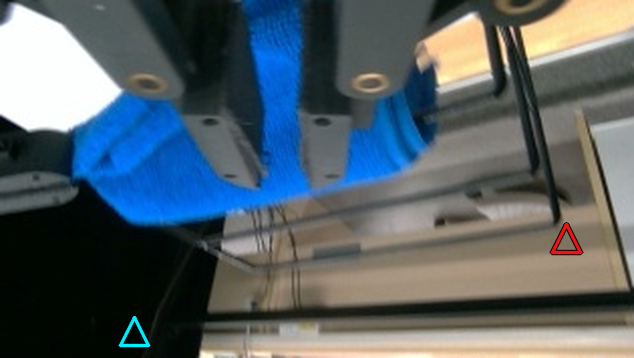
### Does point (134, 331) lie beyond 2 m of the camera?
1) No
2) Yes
1

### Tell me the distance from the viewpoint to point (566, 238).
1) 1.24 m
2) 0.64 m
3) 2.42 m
1

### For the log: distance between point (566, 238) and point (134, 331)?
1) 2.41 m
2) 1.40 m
2

